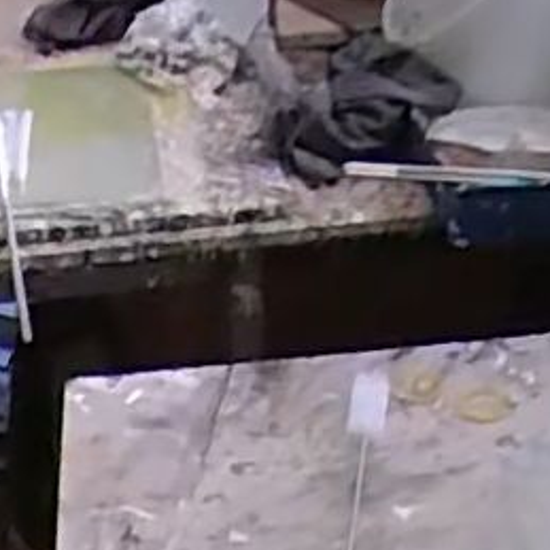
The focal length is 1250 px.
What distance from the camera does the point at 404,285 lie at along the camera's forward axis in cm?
126.7

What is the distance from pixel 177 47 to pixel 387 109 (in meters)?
0.27

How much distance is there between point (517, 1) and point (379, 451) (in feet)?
1.67

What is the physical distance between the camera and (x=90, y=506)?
618 mm

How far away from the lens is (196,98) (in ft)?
3.84

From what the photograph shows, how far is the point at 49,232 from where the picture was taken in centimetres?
92.1

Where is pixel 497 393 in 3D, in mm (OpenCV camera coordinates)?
(121, 65, 688)

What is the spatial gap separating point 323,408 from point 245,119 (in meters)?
0.47

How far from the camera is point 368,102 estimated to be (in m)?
1.01

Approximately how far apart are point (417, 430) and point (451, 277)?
0.61m

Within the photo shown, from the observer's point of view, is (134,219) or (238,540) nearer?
(238,540)

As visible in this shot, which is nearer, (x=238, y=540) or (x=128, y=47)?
(x=238, y=540)

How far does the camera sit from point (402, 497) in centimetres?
61.5

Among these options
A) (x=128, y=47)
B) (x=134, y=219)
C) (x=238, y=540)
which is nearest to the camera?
(x=238, y=540)

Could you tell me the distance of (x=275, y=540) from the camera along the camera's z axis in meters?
0.59

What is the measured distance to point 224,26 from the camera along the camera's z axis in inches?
45.81

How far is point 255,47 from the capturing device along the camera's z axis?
115.6 cm

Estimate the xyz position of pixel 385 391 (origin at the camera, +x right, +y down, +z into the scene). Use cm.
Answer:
(6.0, 6.4, 68.4)

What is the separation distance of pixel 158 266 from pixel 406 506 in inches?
15.47

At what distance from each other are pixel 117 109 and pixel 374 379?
1.756 ft

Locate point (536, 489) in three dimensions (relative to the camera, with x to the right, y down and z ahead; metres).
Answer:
(0.127, 0.105, 0.619)

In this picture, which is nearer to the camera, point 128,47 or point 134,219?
point 134,219

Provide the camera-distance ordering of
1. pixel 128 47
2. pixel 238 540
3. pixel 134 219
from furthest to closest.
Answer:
pixel 128 47, pixel 134 219, pixel 238 540
